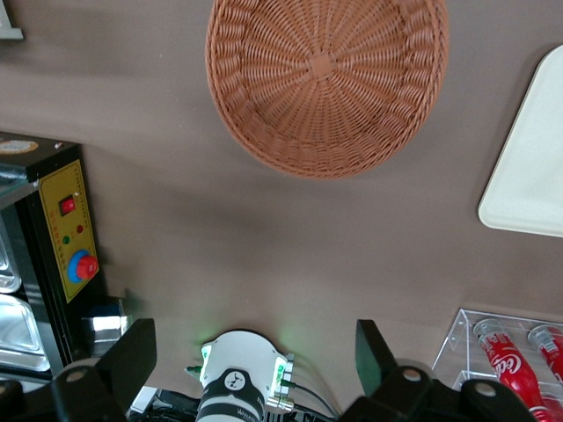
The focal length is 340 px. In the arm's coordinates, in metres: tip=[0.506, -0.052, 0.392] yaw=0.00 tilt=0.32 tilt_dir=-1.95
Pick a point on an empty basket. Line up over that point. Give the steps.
Empty basket: pixel (325, 79)
Spot straight below the gripper: (304, 136)
Error right in the picture ≈ 0.028 m
Error up in the picture ≈ 0.080 m
Picture right, in the arm's axes = (cos(yaw), sin(yaw)) = (cos(0.00), sin(0.00)) = (1.000, 0.000)
Picture up, in the arm's axes = (-sin(yaw), cos(yaw)) = (0.000, 1.000)
Move = error right · picture right + error up · picture up = 0.028 · (1.000, 0.000) + 0.080 · (0.000, 1.000) = (0.028, 0.080) m
Target = tip + move = (0.506, -0.052) + (0.028, 0.080) = (0.534, 0.028) m
Length of the move = √(0.028² + 0.080²) = 0.085 m
Lined up to begin with (within 0.02 m)? 0.085 ≥ 0.02, so no
